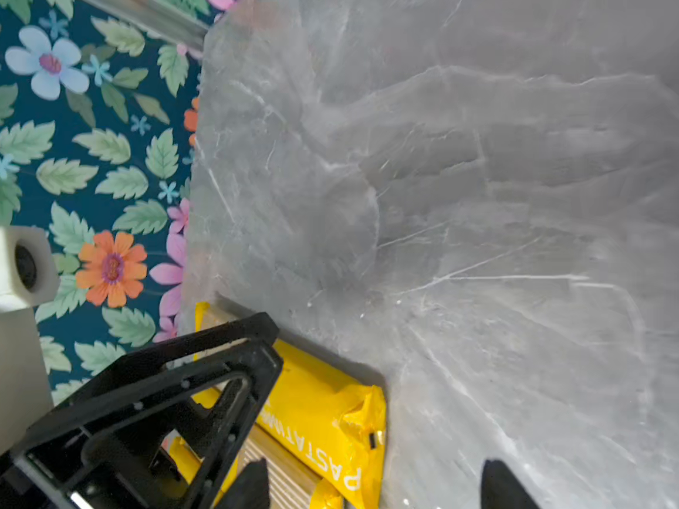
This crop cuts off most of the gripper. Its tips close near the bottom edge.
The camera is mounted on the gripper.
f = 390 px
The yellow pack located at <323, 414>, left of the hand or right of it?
left
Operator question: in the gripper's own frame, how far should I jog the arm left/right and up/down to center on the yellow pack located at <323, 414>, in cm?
3.3 left, 14.5 down
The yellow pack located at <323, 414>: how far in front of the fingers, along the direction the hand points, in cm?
15.1
